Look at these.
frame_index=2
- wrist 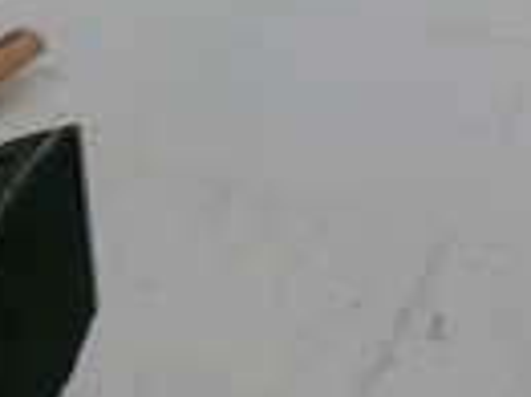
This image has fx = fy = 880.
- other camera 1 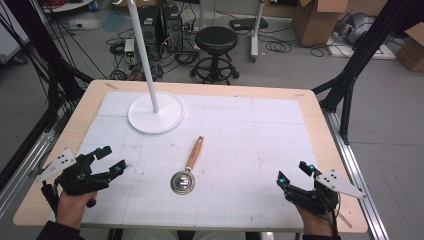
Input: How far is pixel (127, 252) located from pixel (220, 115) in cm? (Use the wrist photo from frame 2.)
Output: Somewhere around 8.1cm.
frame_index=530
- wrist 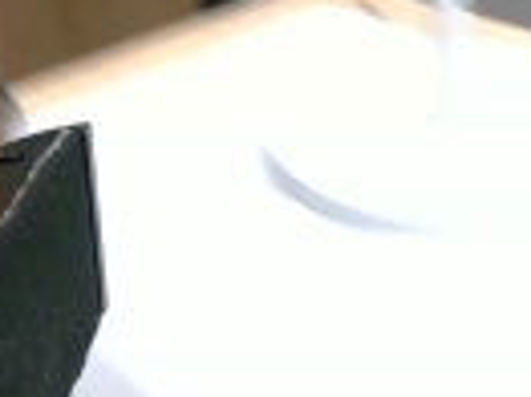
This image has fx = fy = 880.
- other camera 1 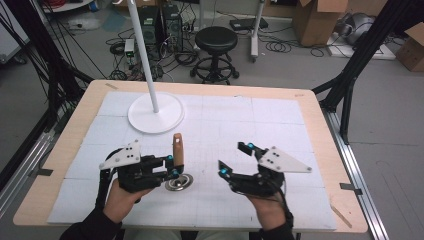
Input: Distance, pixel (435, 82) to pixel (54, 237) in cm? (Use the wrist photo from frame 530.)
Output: Approximately 42.4cm.
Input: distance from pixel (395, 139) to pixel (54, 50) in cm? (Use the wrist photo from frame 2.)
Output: About 17.2cm.
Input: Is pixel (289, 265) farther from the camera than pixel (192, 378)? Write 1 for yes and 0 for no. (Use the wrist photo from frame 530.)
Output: 1
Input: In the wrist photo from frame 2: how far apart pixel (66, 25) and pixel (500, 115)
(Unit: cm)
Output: They're about 21.3cm apart.
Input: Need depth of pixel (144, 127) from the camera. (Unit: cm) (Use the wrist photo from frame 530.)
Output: Close to 56.5cm.
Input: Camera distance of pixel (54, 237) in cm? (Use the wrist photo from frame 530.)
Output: 8.9cm, roughly.
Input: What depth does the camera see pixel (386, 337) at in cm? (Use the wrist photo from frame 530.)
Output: Maybe 37.2cm.
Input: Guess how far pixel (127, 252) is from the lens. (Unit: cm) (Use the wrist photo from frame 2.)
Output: Somewhere near 29.1cm.
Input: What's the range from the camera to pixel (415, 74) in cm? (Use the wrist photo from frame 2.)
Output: Its depth is about 35.5cm.
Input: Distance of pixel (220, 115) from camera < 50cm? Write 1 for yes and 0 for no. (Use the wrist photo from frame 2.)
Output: 1
